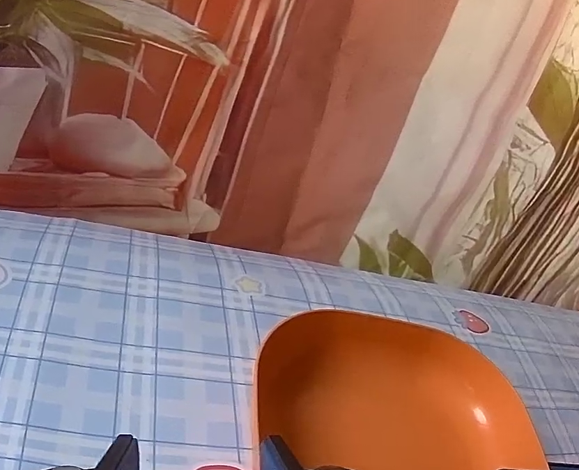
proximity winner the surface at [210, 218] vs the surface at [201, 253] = The surface at [201, 253].
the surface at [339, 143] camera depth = 0.38 m.
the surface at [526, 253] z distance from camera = 0.45 m.
